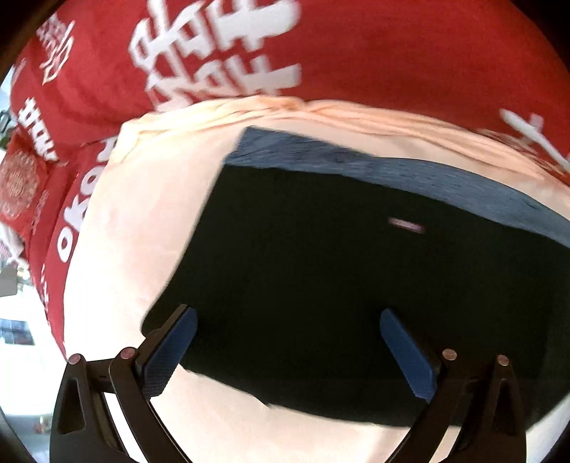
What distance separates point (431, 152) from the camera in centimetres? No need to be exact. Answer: 14 centimeters
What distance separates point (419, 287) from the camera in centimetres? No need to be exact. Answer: 10 centimeters
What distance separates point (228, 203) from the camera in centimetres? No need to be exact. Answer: 14 centimeters
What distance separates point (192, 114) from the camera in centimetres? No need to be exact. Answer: 19 centimeters
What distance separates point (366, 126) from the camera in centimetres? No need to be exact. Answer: 15 centimeters
